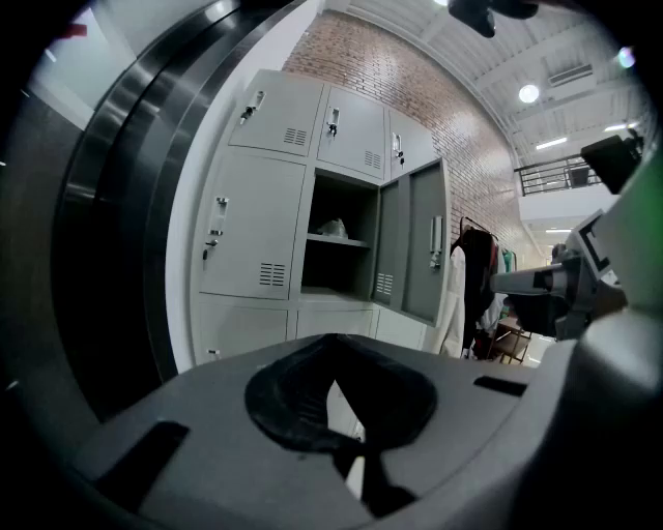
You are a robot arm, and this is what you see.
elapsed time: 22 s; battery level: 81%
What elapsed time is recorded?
The recorded elapsed time is 22 s.
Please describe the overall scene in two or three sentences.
A set of light grey metal lockers with keys in several of the locks stands indoors, and one open compartment reveals a shelf holding a small pale item. Behind the lockers are a brick wall, a rack of clothes and a white ceiling with bright lights. Grey and black equipment occupies the foreground and the right side of the view.
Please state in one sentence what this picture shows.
The picture shows a wide-angle view of a bank of grey lockers, one of which stands open, with a brick wall and hanging clothes behind it.
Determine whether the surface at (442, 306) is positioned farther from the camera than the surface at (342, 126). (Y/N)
N
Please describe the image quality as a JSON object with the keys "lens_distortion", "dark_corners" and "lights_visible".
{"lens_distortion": "strong fisheye curvature", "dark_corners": true, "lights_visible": true}
